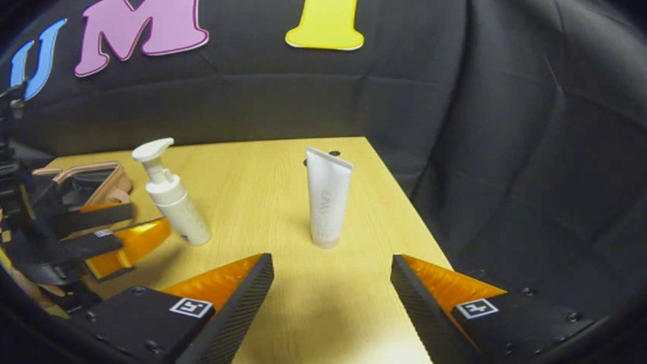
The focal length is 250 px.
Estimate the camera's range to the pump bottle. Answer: 244mm.
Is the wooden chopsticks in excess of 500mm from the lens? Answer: I don't see any wooden chopsticks in this image.
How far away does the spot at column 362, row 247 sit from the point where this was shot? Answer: 329mm.
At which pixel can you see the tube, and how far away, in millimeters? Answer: column 328, row 197, 263mm
